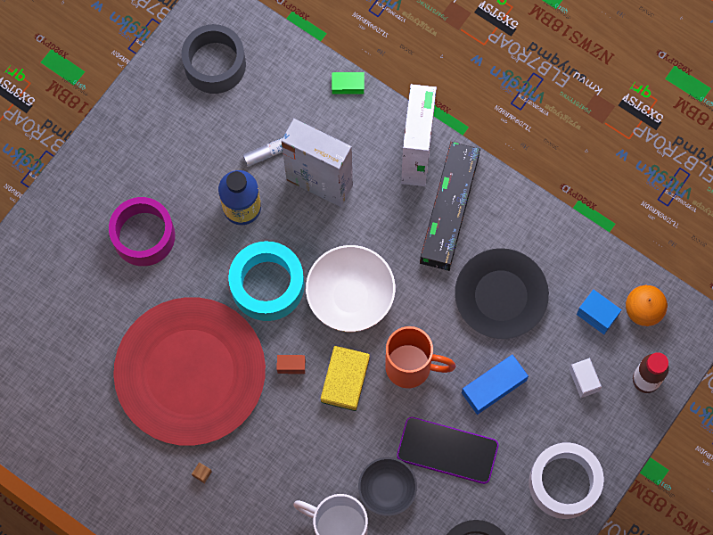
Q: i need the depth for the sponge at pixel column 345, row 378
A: Estimated at 8.9 feet.
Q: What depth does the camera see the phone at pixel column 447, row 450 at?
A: 8.8 feet from the camera.
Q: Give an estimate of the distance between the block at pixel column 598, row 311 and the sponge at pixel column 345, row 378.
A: I'd say 1.3 feet.
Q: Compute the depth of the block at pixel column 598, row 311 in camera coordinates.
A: 8.9 feet or so.
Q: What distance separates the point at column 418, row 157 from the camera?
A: That's 8.8 feet.
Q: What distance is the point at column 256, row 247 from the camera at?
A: Somewhere near 9.0 feet.
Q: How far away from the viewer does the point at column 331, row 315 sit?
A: That's 9.0 feet.
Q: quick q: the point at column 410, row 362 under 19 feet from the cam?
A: Yes
